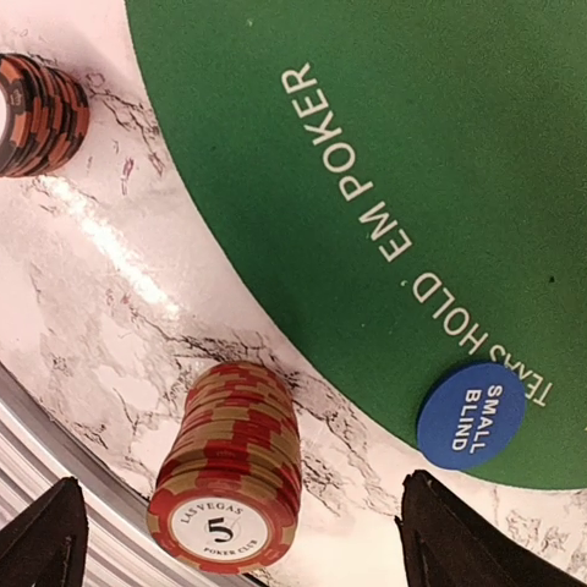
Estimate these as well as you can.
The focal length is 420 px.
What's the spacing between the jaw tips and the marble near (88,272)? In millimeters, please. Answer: I'd put it at 98mm.
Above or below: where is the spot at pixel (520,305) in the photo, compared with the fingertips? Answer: The spot at pixel (520,305) appears above the fingertips in the photo.
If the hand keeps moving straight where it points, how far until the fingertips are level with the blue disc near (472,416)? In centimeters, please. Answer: 4.4cm in the pointing direction.
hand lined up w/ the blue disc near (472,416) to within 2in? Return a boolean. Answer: false
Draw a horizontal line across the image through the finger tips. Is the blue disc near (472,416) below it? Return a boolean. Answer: False.
